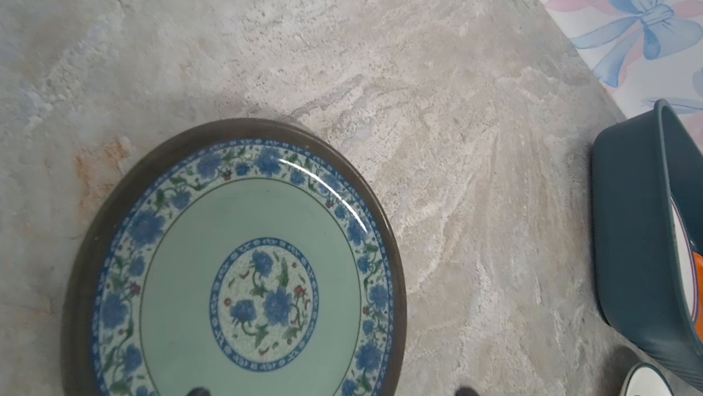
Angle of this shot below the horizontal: 50°
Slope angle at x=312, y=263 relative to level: 4°
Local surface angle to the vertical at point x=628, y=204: 12°
